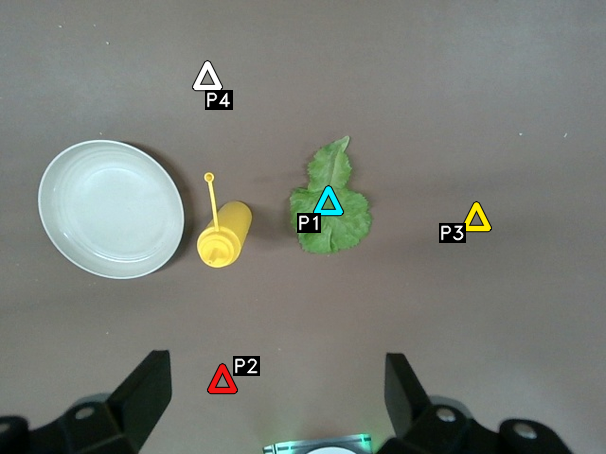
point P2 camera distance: 61.6 centimetres.
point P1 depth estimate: 51.2 centimetres.
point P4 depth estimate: 48.2 centimetres.
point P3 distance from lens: 54.3 centimetres.
